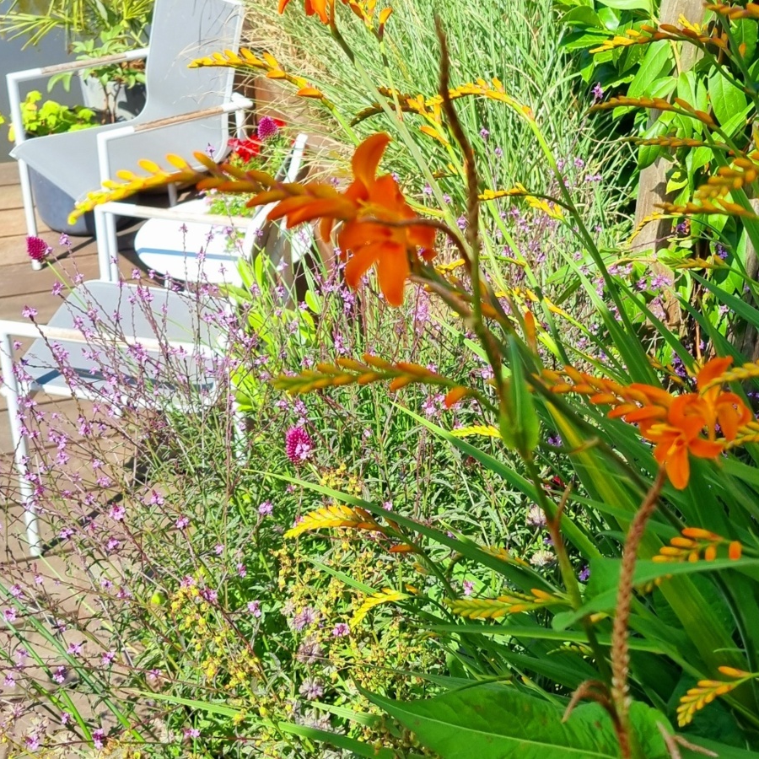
Which object has the greater depth, the chair leg at (18, 441) or the chair armrest at (177, 216)?
The chair armrest is farther.
For the chair leg at (18, 441), is its width over 0.015 meters? Yes or no?
yes
